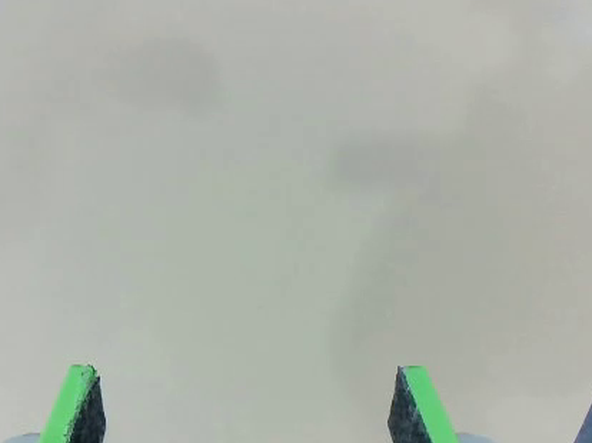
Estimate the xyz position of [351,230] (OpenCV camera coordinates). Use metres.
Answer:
(0.037, 0.006, 0.343)

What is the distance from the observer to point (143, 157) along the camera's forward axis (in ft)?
1.121

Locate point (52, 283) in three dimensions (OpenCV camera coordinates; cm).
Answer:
(-17.7, 4.4, 34.6)

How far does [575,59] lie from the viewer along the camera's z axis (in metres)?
0.337

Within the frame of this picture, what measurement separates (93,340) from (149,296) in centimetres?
5.6

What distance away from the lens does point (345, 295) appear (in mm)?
345

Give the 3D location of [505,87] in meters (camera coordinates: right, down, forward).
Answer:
(0.148, -0.095, 0.338)

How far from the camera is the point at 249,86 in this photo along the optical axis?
0.339 m

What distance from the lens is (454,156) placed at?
340 mm

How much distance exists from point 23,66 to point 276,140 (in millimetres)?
198

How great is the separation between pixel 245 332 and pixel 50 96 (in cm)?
22.0

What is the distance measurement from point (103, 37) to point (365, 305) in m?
0.263

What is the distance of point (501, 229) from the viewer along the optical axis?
13.47 inches

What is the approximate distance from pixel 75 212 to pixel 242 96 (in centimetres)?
14.3

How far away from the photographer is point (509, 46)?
33.7cm

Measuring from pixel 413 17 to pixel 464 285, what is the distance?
0.188 m

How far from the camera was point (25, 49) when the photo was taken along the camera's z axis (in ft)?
1.103

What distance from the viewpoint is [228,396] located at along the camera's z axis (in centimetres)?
34.9
